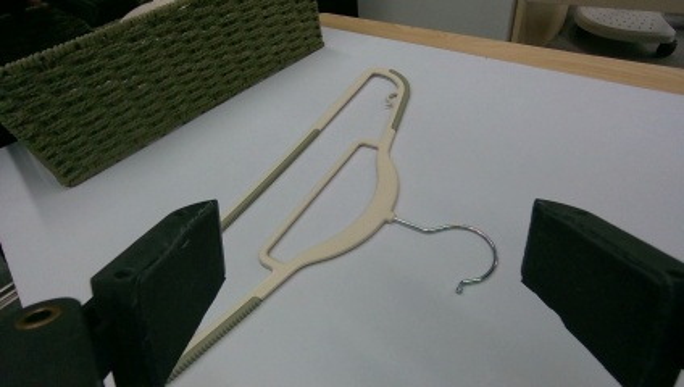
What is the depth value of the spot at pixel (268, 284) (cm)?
23.7
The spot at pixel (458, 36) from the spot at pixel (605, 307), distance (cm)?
53.0
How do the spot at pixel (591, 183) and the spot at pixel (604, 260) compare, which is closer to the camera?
spot at pixel (604, 260)
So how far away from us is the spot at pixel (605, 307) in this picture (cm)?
7.1
